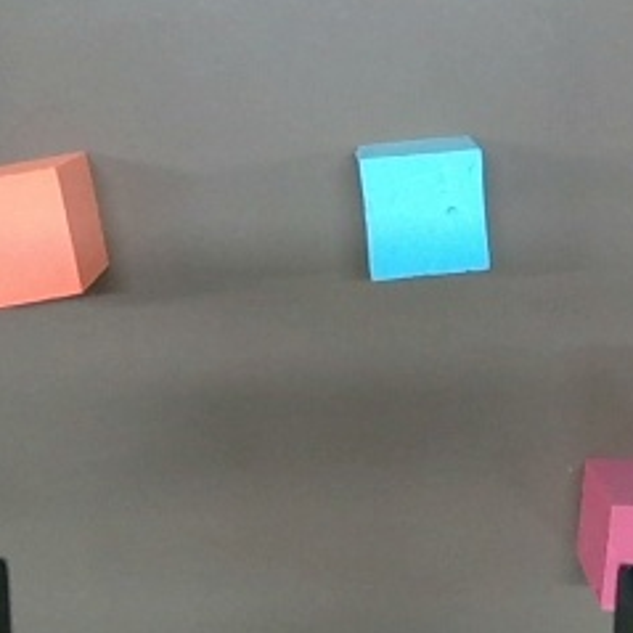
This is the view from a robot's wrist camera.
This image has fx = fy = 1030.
### The small sky-blue foam cube located at [422, 186] less wide than 69 millimeters? Return a boolean.
True

### Need depth of the small sky-blue foam cube located at [422, 186] from the camera. (Unit: mm)
484

